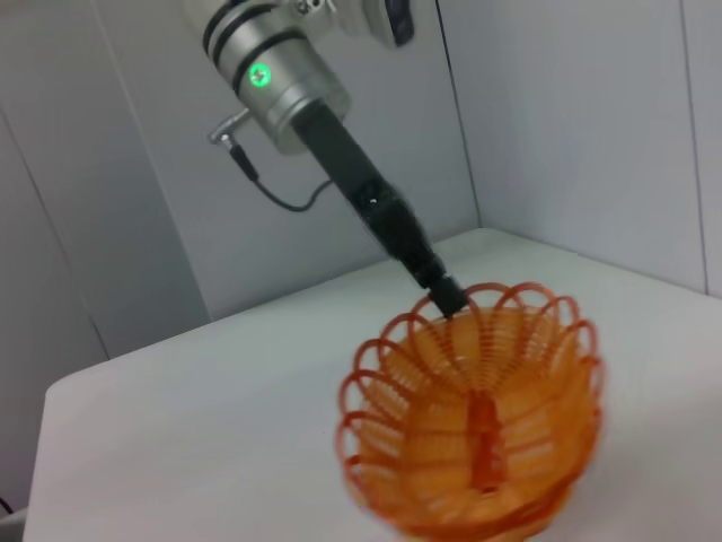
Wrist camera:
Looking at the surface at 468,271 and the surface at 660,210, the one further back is the surface at 468,271.
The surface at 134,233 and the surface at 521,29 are 28.8 in apart.
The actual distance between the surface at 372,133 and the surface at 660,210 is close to 16.0 in.
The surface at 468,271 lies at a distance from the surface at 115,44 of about 19.2 in.
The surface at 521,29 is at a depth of 29.5 in.
